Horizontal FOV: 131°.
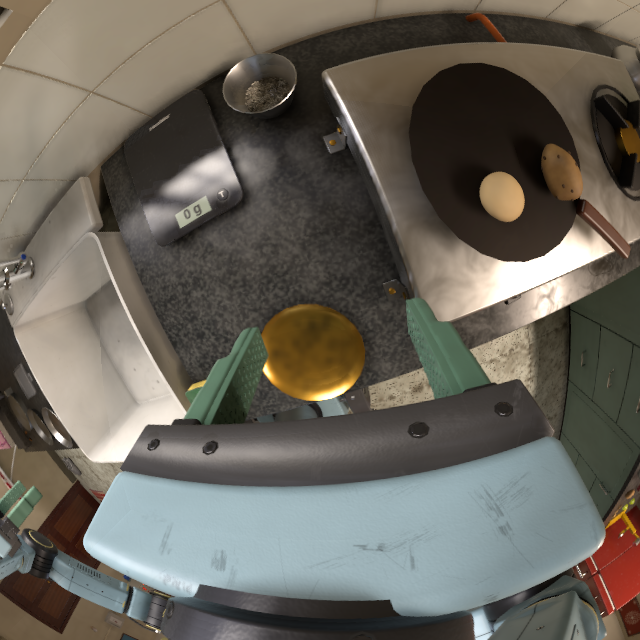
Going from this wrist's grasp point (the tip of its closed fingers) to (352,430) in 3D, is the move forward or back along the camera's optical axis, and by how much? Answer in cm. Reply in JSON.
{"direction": "back", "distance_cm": 9.3}

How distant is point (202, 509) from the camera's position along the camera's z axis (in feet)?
0.148

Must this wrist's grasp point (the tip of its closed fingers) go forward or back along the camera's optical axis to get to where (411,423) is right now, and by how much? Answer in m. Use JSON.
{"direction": "back", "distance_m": 0.096}

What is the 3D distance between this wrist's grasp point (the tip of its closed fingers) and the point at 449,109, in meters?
0.248

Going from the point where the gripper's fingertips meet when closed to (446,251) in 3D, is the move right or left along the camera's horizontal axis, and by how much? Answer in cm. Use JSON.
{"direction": "right", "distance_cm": 13.5}

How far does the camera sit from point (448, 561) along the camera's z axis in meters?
0.028

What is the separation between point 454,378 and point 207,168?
1.341ft

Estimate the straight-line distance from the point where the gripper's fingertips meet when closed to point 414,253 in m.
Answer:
0.186

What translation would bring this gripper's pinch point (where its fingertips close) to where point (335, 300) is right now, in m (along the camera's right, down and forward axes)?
(0.016, -0.034, 0.261)

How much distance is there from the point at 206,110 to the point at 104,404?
3.044ft

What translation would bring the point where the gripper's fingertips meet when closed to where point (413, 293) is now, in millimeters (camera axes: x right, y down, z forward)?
(101, -36, 159)

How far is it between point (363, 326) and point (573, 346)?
1.536 metres

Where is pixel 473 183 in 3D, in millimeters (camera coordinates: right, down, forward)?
(150, -134, 224)

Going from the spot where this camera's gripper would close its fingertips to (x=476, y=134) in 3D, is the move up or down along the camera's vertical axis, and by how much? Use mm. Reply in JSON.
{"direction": "up", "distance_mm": 190}

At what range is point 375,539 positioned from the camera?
0.035 meters

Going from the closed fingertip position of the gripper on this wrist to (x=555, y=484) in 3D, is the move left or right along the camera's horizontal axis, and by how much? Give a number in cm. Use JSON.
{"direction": "right", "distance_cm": 3.5}

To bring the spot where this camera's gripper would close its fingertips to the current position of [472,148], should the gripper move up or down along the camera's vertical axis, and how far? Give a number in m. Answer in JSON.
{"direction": "up", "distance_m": 0.174}

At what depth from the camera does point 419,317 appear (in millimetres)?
122

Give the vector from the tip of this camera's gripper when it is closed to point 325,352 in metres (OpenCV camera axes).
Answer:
(0.001, 0.046, 0.287)

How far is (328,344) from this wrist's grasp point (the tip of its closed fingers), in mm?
284
